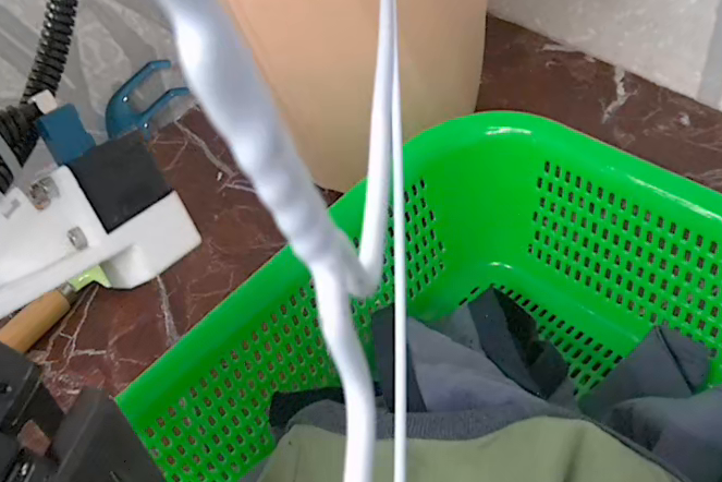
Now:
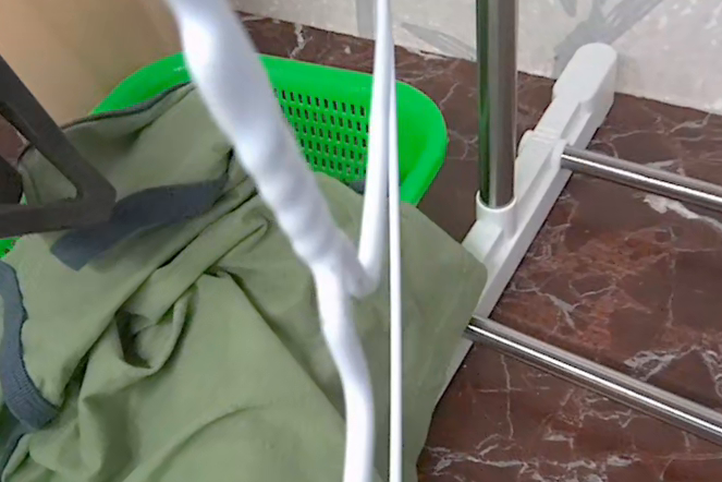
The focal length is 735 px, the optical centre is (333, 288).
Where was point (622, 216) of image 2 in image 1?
out of view
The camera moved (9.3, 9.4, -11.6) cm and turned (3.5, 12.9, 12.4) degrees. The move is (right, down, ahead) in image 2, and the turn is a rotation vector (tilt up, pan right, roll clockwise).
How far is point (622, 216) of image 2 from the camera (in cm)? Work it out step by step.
In image 1: out of view, so can't triangulate
Depth by eye ≈ 53.0 cm
